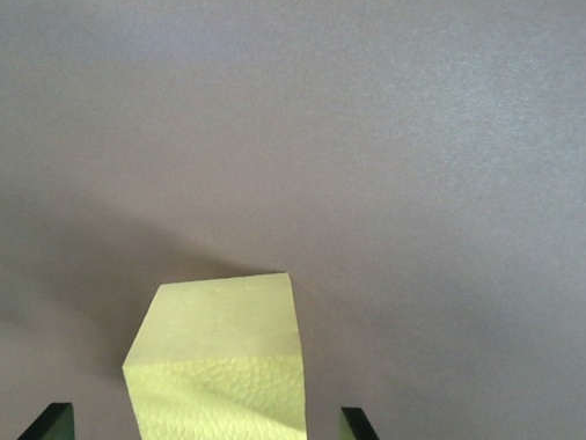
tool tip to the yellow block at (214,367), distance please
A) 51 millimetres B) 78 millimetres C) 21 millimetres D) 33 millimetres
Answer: D
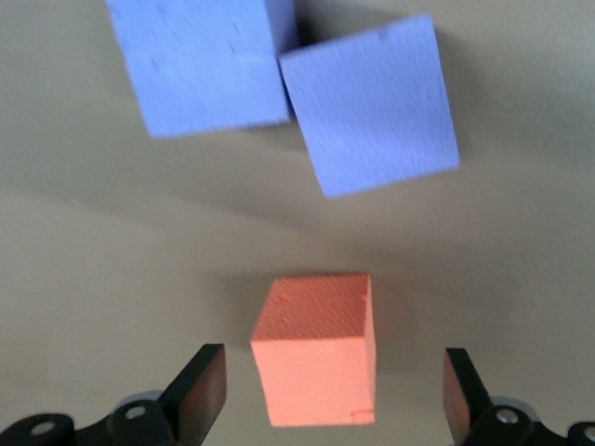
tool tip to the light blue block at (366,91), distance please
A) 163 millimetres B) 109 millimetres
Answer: B
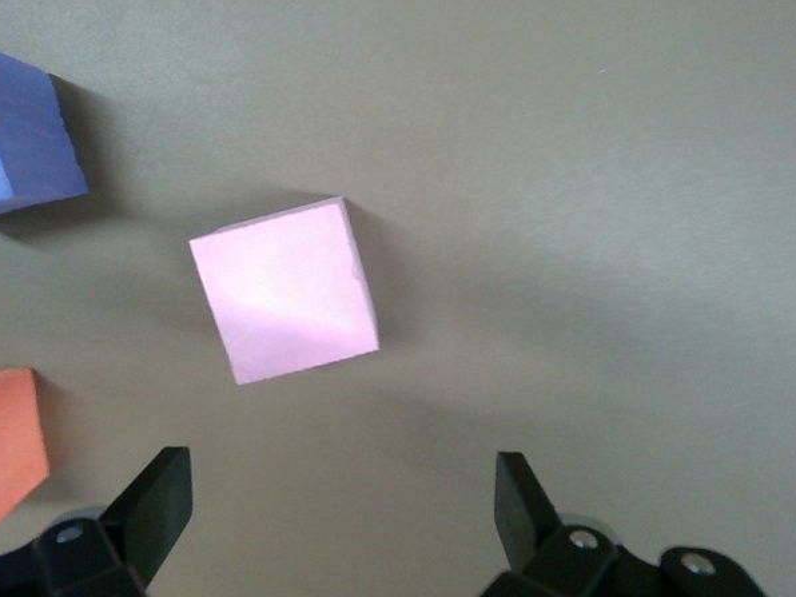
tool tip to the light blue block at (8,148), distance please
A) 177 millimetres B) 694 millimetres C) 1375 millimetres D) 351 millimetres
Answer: A
